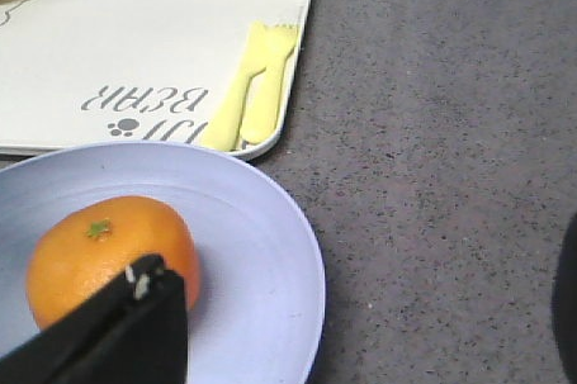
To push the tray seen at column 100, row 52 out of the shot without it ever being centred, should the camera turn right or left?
right
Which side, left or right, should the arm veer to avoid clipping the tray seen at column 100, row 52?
right
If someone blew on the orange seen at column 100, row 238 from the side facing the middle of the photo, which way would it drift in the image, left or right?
left
